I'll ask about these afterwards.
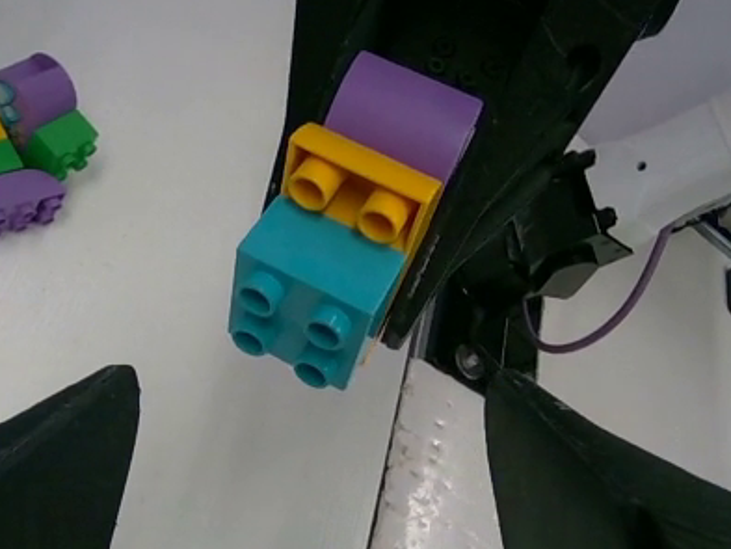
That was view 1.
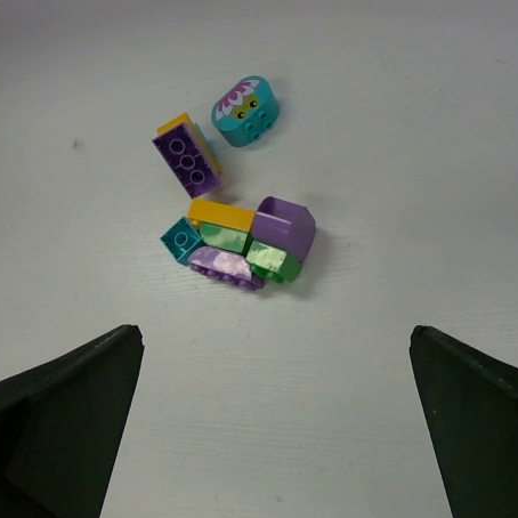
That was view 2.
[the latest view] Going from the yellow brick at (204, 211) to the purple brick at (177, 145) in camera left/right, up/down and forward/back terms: 2 centimetres left, 6 centimetres up and 0 centimetres back.
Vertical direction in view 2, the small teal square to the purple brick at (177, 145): up.
